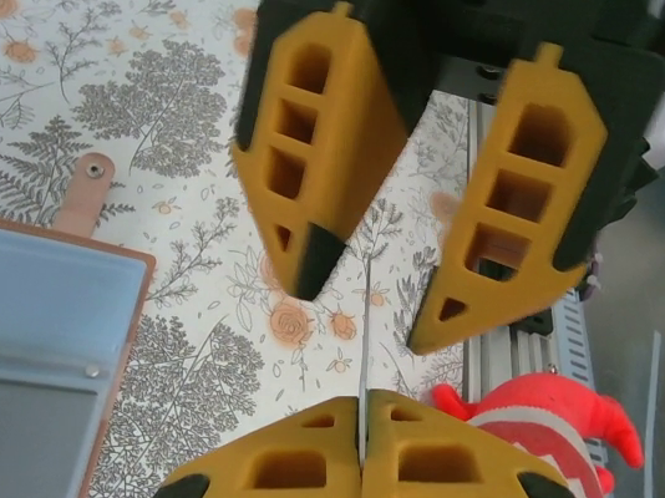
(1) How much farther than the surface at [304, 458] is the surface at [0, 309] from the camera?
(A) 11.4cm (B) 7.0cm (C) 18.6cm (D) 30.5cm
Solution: (C) 18.6cm
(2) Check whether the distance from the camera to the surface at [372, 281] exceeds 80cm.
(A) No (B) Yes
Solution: (A) No
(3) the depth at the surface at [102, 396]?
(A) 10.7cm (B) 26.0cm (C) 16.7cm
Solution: (B) 26.0cm
